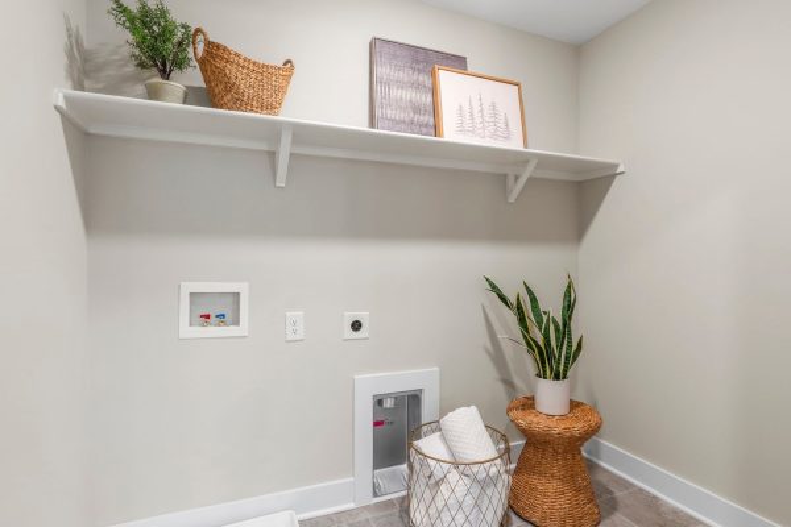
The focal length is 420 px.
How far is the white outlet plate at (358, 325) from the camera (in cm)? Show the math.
Endpoints: (356, 311), (356, 339)
True size ≈ 10.9 cm
Apparent size = 339 - 311 = 28 px
Distance from the camera = focal length * true size / apparent size = 420 * 10.9 / 28 = 163.5 cm
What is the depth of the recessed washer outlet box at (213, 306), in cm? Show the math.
Endpoints: (178, 310), (249, 310)
True size ≈ 24.7 cm
Apparent size = 249 - 178 = 71 px
Distance from the camera = focal length * true size / apparent size = 420 * 24.7 / 71 = 146.1 cm
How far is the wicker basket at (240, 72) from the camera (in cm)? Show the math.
Endpoints: (192, 48), (290, 83)
True size ≈ 32.9 cm
Apparent size = sqrt((290 - 192)^2 + (83 - 48)^2) = 104 px
Distance from the camera = focal length * true size / apparent size = 420 * 32.9 / 104 = 132.9 cm
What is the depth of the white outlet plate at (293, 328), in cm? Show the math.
Endpoints: (295, 311), (295, 341)
True size ≈ 11.1 cm
Apparent size = 341 - 311 = 30 px
Distance from the camera = focal length * true size / apparent size = 420 * 11.1 / 30 = 155.4 cm
